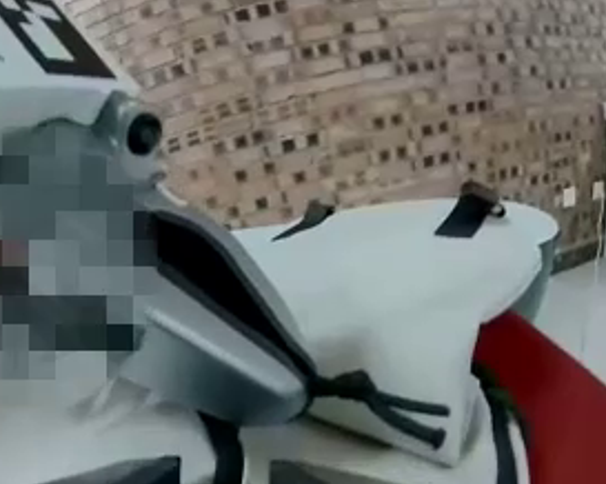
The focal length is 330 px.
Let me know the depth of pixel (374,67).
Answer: about 1203 mm
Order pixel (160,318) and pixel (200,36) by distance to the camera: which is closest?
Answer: pixel (160,318)
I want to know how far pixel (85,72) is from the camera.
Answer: about 106 mm
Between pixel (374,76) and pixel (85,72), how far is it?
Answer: about 1277 mm
